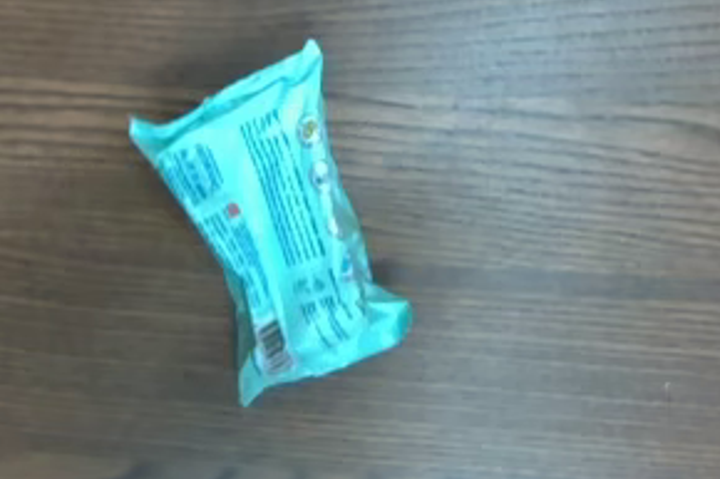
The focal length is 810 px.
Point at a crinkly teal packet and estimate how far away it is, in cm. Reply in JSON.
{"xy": [239, 157], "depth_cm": 31.7}
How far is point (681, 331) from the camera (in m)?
0.342
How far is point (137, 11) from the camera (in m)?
0.346
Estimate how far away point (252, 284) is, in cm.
31.3
